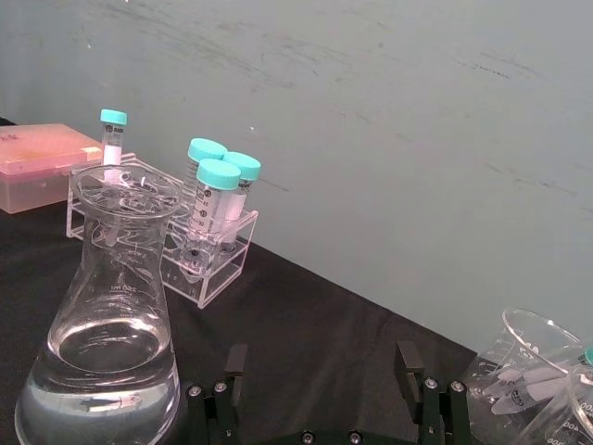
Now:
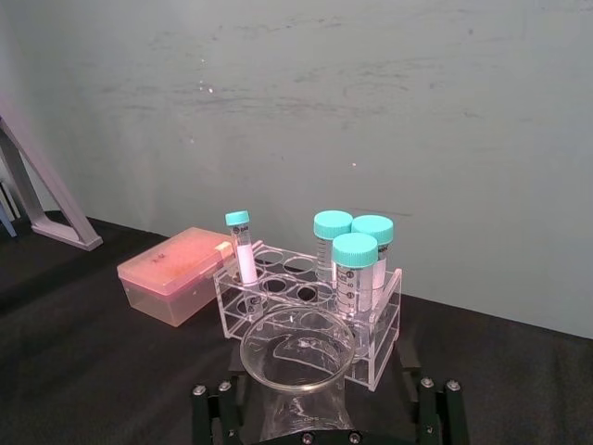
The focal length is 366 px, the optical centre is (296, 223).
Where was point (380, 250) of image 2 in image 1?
[242, 185]
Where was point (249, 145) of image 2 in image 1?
[153, 73]
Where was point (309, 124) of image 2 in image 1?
[221, 75]
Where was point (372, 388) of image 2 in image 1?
[201, 306]
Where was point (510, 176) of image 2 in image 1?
[376, 180]
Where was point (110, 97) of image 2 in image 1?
out of view
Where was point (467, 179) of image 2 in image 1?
[343, 172]
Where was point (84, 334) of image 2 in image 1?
out of view
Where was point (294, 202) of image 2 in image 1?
[183, 147]
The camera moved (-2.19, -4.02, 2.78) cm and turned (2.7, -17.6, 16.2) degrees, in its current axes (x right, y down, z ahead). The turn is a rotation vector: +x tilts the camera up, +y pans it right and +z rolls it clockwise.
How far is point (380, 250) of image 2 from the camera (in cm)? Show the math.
Same point in image 1: (242, 185)
Lens distortion: small
Without the rotation = (242, 185) rotated by (-2.7, 17.6, -16.2) degrees = (348, 203)
Parallax in y = 203 - 250 = -47 px
Pixels from centre = 203 - 223 = -20 px
Depth = (focal length × move down - pixels from centre × move ahead) / parallax = (366 × (-4.02) - (-20) × 2.78) / (-47) = (-1471.32 - (-55.6)) / (-47) = -1415.72 / (-47) = 30.1 cm
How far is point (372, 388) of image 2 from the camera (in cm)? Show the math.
Same point in image 1: (201, 306)
Lens distortion: small
Without the rotation = (201, 306) rotated by (-2.7, 17.6, -16.2) degrees = (343, 330)
Parallax in y = 330 - 388 = -58 px
Pixels from centre = 330 - 223 = 107 px
Depth = (focal length × move down - pixels from centre × move ahead) / parallax = (366 × (-4.02) - 107 × 2.78) / (-58) = (-1471.32 - 297.46) / (-58) = -1768.78 / (-58) = 30.5 cm
